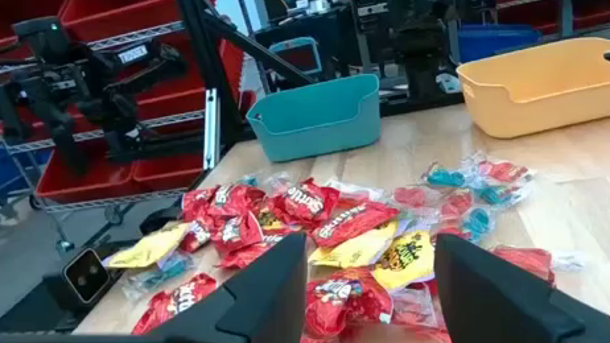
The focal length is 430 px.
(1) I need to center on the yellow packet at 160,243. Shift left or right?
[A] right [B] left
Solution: [B]
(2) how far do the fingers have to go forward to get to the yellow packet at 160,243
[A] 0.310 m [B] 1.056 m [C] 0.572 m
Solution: [A]
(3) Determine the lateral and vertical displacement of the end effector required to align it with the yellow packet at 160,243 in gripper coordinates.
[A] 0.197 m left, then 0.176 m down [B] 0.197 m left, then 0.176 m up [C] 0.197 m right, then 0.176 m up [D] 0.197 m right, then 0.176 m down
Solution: [A]
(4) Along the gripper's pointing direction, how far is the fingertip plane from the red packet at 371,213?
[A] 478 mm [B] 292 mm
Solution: [B]
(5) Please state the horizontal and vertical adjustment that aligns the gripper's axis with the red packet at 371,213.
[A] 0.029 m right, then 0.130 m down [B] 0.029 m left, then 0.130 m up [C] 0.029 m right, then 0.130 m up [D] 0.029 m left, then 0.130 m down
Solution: [A]
